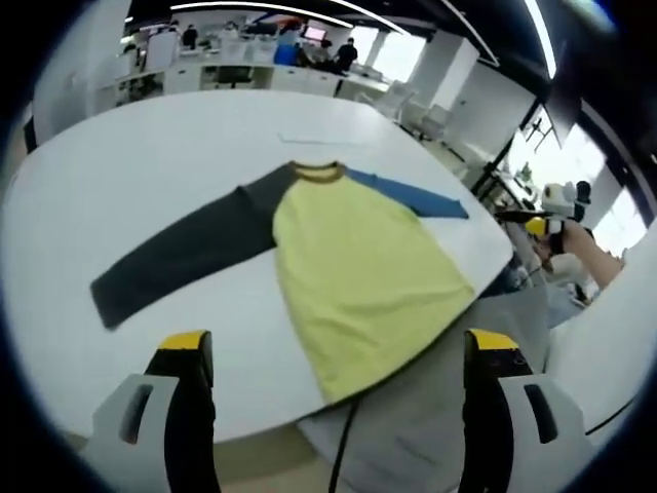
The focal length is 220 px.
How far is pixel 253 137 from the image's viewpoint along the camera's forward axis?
1.686 feet

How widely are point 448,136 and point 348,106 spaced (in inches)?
175.34

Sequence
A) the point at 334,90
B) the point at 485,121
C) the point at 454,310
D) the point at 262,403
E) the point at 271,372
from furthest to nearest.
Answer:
the point at 485,121, the point at 334,90, the point at 454,310, the point at 271,372, the point at 262,403

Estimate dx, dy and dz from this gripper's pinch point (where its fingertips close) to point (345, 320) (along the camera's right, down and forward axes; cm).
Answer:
(1.3, 5.5, 15.5)

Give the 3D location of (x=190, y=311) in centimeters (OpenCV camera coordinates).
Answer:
(-18.3, 8.7, 21.5)

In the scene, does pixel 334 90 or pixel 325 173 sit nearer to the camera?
pixel 325 173

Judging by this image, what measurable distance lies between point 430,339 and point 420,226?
26.5cm

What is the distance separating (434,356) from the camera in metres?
0.294

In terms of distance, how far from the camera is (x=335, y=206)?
42.2 cm

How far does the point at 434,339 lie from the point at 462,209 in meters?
0.502

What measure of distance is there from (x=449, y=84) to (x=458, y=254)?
4.408 m

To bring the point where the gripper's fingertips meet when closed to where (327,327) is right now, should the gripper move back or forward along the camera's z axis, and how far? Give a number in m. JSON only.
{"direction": "forward", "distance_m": 0.142}

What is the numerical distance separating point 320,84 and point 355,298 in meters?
2.579

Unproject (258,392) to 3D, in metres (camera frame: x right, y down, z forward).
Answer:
(-0.088, 0.168, 0.188)

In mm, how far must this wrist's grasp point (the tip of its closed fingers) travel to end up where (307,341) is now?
146

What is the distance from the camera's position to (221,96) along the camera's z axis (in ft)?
2.245

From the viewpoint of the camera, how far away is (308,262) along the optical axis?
0.320 meters

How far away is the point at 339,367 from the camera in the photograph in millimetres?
237

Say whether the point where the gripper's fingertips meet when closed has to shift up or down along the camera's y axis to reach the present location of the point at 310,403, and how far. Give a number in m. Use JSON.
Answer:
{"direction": "down", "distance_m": 0.135}

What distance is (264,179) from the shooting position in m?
0.409

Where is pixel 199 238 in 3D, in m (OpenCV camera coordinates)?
(-0.207, -0.005, 0.280)

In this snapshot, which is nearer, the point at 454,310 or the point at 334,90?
the point at 454,310

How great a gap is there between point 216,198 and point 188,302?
0.195 metres

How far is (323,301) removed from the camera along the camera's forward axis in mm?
288

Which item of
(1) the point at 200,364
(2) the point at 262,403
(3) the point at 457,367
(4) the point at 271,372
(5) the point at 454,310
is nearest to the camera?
(1) the point at 200,364

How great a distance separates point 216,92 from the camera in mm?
704

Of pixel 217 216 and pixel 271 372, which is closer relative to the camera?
pixel 271 372
